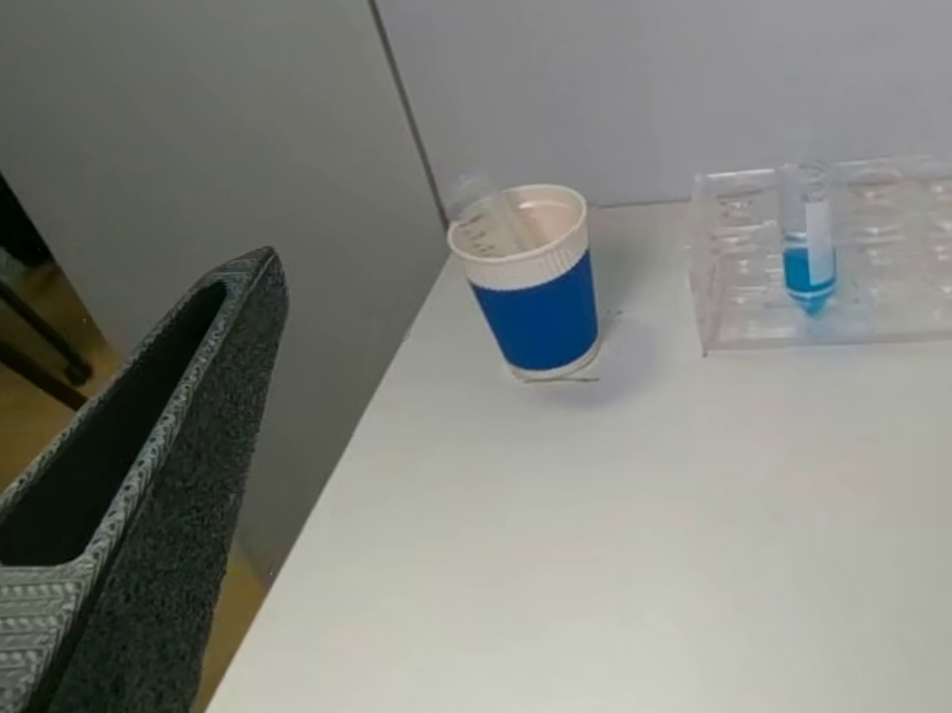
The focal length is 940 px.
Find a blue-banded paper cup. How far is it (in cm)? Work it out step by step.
Pixel: (530, 287)
Opposite edges: (481, 309), (589, 257)
Size in pixels = sqrt((589 - 481)^2 + (309 - 257)^2) = 120 px
Actual size: about 6.7 cm
Depth = focal length * actual size / size in pixels = 940 * 6.7 / 120 = 52.5 cm
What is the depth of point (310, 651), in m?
0.43
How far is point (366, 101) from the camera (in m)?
0.72
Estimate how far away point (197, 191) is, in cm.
82.8
